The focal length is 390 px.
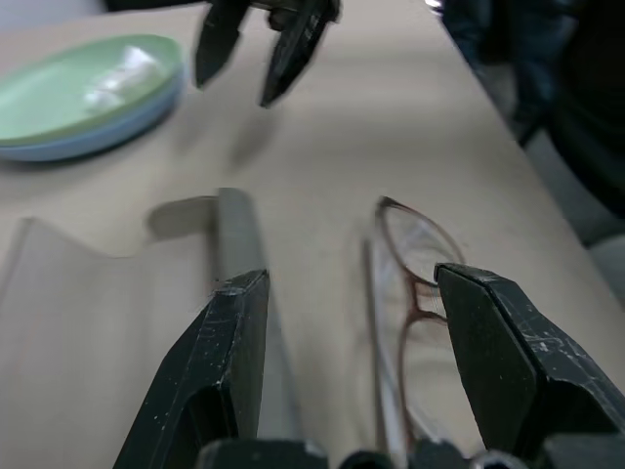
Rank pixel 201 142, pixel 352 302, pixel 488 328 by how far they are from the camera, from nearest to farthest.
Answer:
1. pixel 488 328
2. pixel 352 302
3. pixel 201 142

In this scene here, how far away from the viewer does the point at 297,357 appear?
16.9 centimetres

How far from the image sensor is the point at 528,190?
0.224 metres

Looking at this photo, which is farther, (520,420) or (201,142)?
(201,142)

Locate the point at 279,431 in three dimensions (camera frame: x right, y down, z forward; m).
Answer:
(-0.011, 0.062, 0.121)

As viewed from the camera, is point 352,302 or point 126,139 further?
point 126,139

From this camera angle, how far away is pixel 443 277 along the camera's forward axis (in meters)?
0.102

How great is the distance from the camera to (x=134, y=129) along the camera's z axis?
0.962 feet

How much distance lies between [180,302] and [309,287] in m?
0.066

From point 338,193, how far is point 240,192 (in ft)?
0.200

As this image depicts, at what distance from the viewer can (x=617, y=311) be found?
168 millimetres

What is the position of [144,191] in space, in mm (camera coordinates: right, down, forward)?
(-113, -31, 254)

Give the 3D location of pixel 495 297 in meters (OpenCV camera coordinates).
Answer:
(0.036, 0.012, 0.076)

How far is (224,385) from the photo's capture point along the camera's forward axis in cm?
6.1

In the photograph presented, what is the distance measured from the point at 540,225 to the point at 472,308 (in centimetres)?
15.3

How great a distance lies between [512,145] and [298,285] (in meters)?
0.176

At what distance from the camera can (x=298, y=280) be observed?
0.195 metres

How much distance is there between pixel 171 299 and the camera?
0.195 m

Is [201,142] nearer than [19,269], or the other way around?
[19,269]

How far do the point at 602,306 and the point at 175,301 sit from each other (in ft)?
0.662

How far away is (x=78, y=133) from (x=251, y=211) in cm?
16.2

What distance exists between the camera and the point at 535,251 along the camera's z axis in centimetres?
19.4

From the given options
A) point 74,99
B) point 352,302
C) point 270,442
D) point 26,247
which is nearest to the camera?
point 270,442
